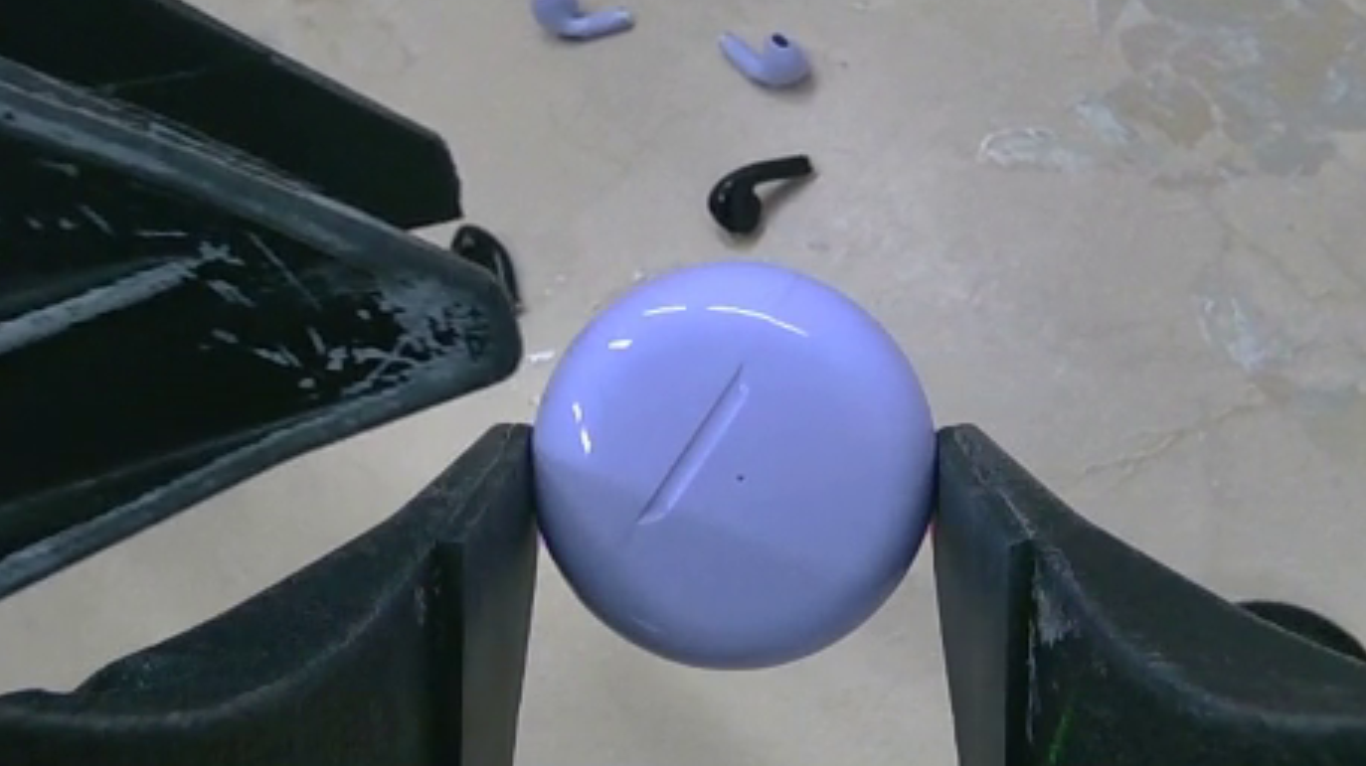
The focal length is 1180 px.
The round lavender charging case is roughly 46 millimeters across.
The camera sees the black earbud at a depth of 338 millimeters.
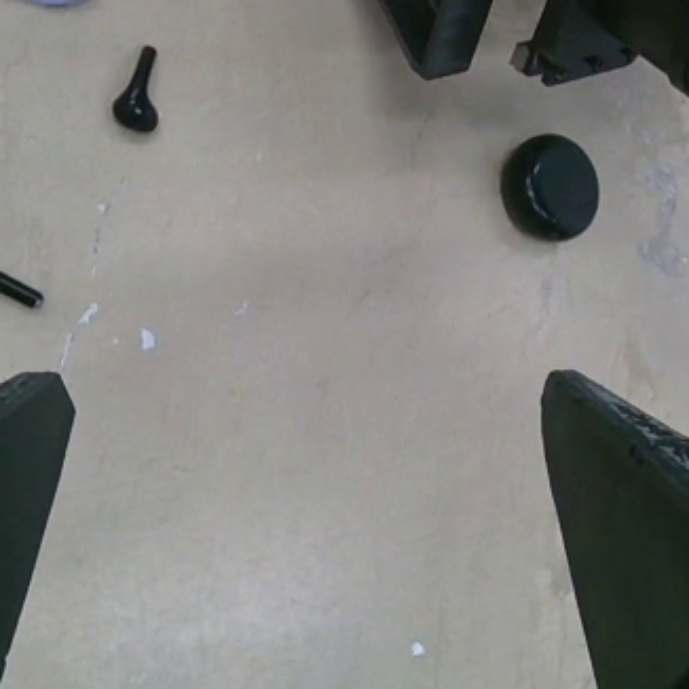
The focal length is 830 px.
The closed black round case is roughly 46 millimeters across.
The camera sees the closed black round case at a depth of 365 millimeters.
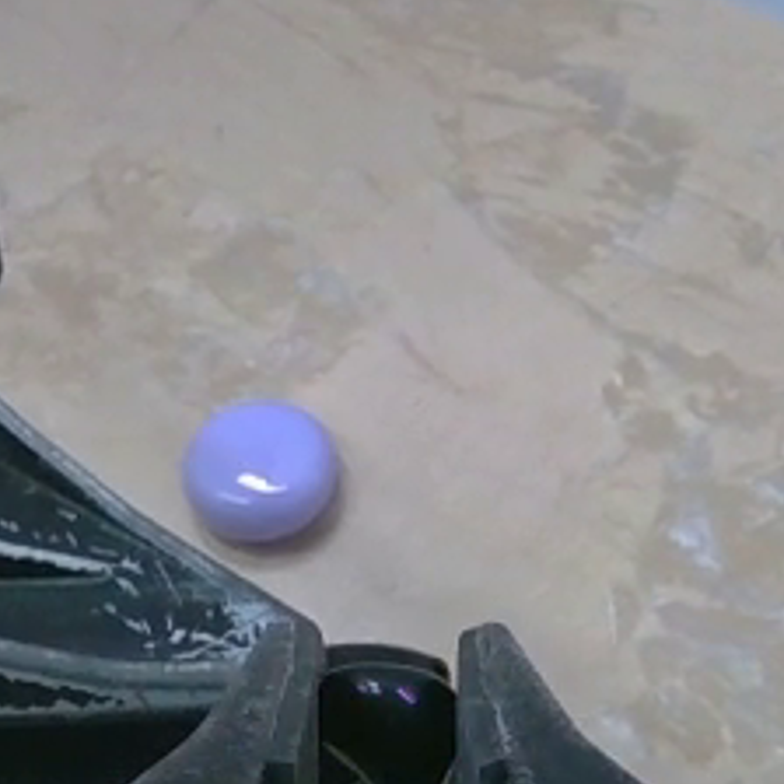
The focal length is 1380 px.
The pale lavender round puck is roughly 49 millimeters across.
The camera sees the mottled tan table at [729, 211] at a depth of 515 millimeters.
